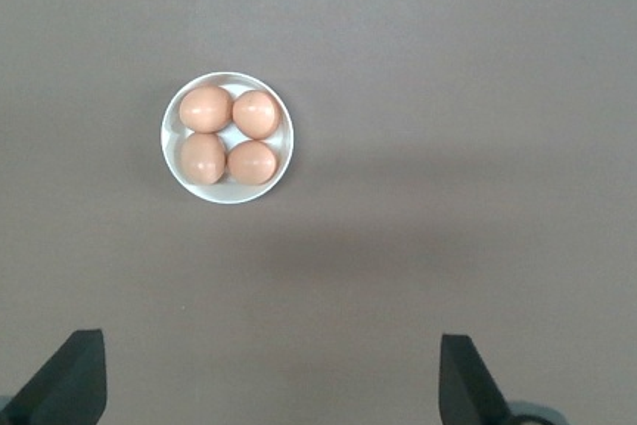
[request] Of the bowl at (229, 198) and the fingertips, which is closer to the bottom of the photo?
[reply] the fingertips
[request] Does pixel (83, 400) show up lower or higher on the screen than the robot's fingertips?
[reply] lower
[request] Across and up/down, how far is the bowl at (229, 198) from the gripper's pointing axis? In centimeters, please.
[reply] left by 6.6 cm, then down by 3.6 cm
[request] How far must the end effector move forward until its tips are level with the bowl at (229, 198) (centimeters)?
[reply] 35.9 cm
